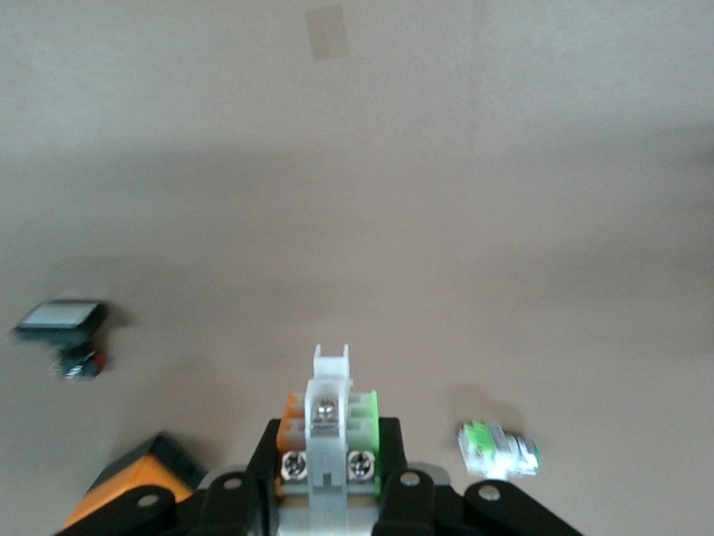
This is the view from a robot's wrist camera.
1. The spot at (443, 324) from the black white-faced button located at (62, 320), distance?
28.5 cm
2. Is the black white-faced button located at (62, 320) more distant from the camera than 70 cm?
no
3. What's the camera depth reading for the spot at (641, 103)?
30.4 cm
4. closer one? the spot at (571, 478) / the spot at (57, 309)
the spot at (57, 309)
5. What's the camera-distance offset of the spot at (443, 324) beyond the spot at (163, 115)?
5.4 cm
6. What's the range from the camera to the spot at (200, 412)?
39.3 cm
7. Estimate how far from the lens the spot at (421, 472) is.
11.9 cm
